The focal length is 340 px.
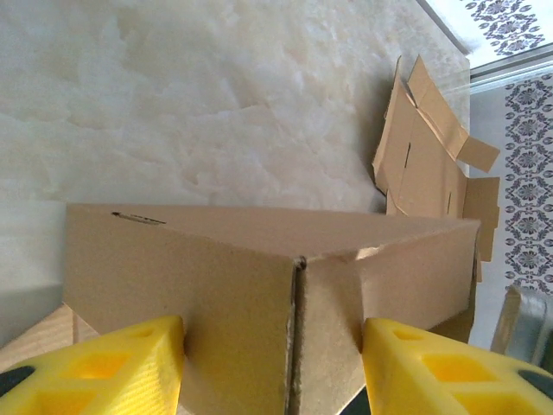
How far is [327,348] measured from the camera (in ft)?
0.27

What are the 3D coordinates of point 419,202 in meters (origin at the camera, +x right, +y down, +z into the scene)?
(0.204, -0.010, 0.464)

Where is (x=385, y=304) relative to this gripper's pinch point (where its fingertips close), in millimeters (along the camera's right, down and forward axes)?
(35, -5, 13)

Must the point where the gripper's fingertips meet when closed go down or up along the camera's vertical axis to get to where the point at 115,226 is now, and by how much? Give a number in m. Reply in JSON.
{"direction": "up", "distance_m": 0.028}

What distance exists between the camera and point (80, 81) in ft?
0.64

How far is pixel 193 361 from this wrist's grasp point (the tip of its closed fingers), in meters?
0.02

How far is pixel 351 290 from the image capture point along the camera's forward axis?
9.0cm

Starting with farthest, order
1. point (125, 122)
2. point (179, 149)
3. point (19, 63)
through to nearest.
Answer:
point (179, 149) → point (125, 122) → point (19, 63)

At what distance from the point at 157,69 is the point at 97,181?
8.5 centimetres

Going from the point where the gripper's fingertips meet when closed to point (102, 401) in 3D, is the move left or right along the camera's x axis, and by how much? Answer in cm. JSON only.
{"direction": "left", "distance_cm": 2.8}

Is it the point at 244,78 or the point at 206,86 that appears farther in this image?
the point at 244,78

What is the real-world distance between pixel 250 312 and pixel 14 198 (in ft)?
0.52

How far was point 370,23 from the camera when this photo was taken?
401mm

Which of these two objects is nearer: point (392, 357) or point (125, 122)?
point (392, 357)

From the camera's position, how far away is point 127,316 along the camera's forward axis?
12.8cm

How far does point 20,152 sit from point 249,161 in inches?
5.91

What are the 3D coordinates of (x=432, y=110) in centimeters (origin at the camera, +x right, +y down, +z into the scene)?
(23.4, -14.5, 48.8)

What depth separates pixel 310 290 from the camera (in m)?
0.08

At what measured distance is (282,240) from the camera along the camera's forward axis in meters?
0.10

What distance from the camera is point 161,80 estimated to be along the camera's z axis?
0.742 ft

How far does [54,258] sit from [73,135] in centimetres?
6.9

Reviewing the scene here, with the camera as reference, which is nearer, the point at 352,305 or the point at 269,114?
the point at 352,305

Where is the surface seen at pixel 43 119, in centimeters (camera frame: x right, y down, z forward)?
(-12.2, -4.9, 18.1)

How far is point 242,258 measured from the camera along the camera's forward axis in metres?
0.08

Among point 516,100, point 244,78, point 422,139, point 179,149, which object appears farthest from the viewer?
point 516,100

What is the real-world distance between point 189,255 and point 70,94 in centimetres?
15.0

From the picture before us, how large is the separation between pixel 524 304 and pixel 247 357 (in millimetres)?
131
